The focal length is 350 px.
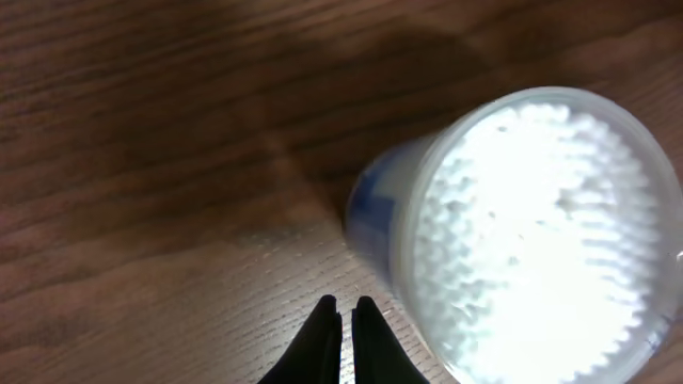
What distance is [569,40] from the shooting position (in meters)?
0.18

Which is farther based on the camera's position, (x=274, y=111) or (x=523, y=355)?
(x=274, y=111)

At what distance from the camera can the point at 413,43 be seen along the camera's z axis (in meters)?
0.16

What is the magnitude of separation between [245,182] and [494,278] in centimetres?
10.5

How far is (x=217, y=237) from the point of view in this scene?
0.15 m

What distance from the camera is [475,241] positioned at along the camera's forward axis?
8.4 cm

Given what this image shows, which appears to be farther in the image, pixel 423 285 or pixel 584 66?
pixel 584 66

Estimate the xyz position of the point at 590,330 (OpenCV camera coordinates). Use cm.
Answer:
(6.6, 3.7, 9.2)

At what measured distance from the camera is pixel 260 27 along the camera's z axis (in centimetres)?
15.0

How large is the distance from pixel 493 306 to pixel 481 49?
5.28 inches

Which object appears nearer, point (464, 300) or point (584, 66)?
point (464, 300)

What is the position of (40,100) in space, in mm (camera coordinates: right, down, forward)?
(-119, -36, 134)

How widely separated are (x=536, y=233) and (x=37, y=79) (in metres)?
0.18

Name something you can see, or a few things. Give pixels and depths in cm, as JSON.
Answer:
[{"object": "tub", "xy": [534, 235], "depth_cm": 8.7}]

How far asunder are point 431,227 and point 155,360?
0.13m

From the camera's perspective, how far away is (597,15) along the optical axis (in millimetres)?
183

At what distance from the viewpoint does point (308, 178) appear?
0.508 ft

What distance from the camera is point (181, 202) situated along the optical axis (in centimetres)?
14.5
